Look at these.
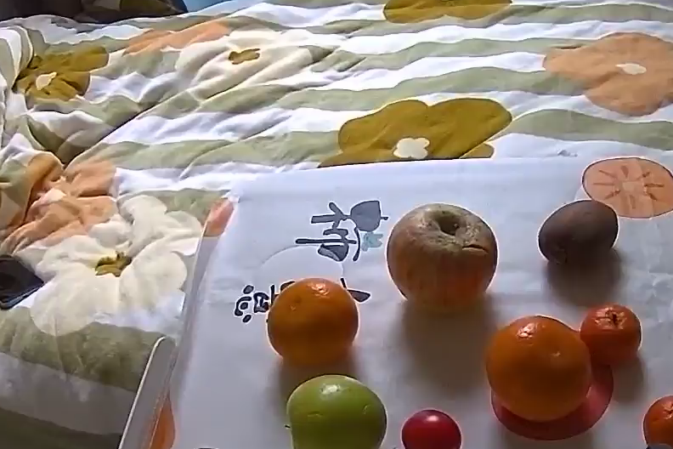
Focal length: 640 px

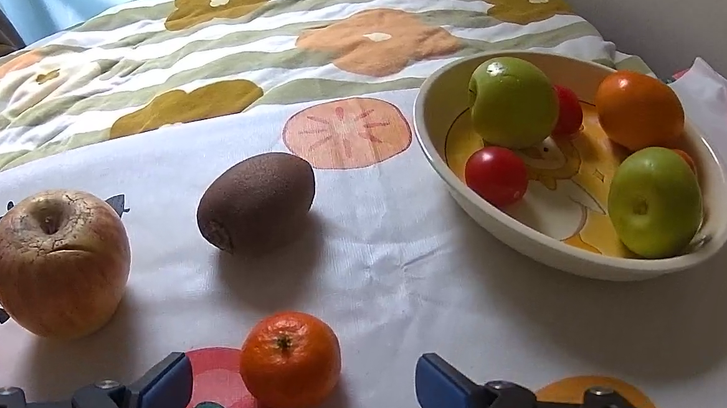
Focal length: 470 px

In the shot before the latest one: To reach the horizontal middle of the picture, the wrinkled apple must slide left.
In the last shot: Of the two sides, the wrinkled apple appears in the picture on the left.
